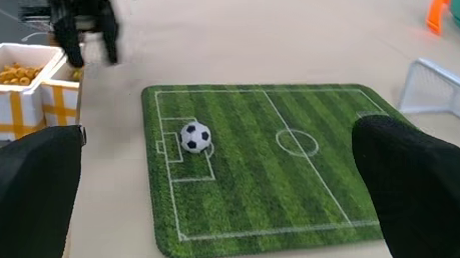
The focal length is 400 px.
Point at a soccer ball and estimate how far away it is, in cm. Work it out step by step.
Pixel: (195, 135)
Endpoints: (195, 122), (195, 153)
Apparent span = 153 - 122 = 31 px
True span ≈ 2.2 cm
Distance from the camera = focal length · true span / apparent span = 400 · 2.2 / 31 = 28.4 cm
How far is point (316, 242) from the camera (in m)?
0.223
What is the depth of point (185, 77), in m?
0.401
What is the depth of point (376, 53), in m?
0.504
